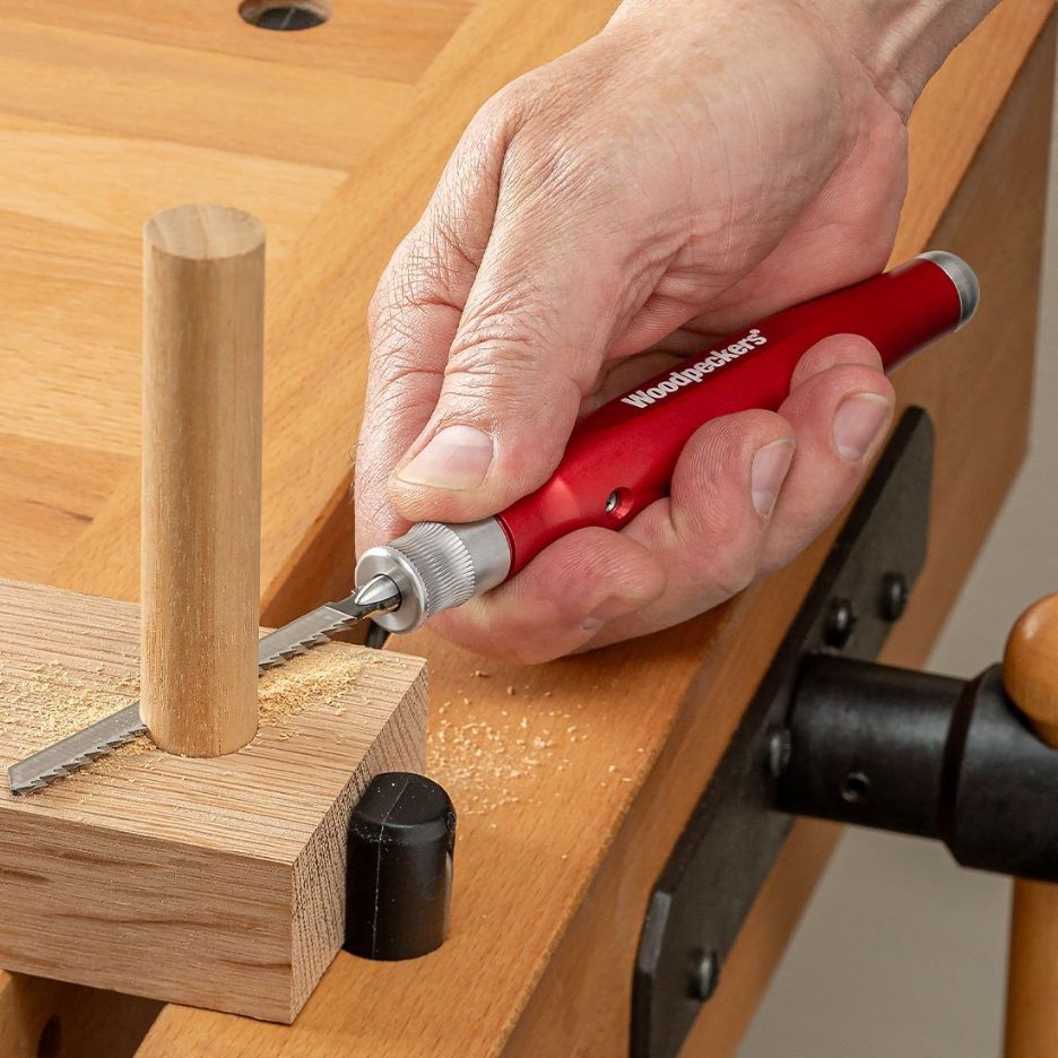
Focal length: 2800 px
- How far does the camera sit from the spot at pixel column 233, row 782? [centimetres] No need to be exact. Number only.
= 47
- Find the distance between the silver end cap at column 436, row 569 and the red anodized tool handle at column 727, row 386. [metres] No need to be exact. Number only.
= 0.09
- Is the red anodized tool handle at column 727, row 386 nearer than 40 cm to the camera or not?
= nope
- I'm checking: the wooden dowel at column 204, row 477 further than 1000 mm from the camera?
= nope
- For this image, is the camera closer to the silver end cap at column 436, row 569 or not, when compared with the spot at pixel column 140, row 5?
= yep
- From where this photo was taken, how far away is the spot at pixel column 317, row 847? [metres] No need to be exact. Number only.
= 0.46
